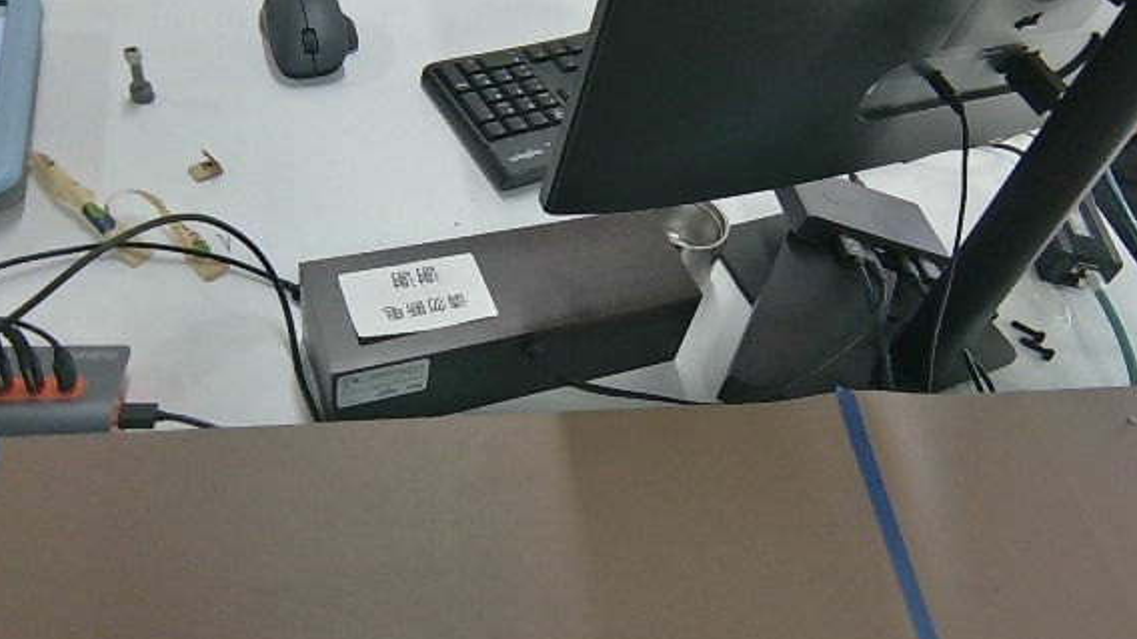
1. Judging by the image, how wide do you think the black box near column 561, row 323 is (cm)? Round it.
About 10 centimeters.
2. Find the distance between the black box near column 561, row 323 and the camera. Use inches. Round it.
About 21 inches.
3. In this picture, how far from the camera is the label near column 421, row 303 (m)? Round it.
About 0.52 meters.
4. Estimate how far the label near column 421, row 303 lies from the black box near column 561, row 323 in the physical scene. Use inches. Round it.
About 3 inches.
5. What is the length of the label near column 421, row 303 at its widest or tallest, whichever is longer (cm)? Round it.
About 8 centimeters.
